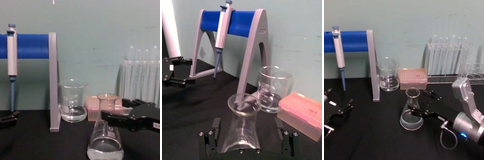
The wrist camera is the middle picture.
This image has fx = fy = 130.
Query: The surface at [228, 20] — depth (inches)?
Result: 15.2 inches
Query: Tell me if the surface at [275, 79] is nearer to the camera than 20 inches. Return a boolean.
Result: True
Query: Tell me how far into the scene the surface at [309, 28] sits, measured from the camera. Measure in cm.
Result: 34.0 centimetres
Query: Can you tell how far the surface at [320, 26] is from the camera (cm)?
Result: 32.2 centimetres
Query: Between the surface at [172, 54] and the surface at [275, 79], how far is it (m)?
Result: 0.954 metres
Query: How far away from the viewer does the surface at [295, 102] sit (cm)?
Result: 35.5 centimetres
